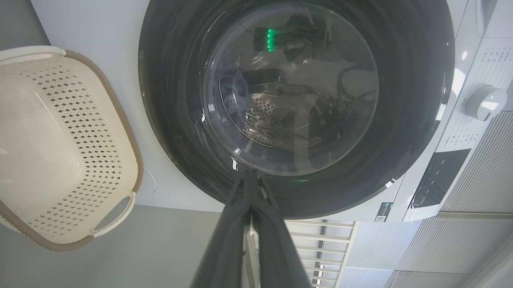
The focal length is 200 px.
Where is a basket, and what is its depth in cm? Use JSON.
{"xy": [60, 144], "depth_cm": 38.7}
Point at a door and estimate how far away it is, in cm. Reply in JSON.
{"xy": [404, 120], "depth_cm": 27.6}
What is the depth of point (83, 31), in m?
0.326
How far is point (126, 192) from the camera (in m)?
0.399
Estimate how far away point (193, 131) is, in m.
0.345
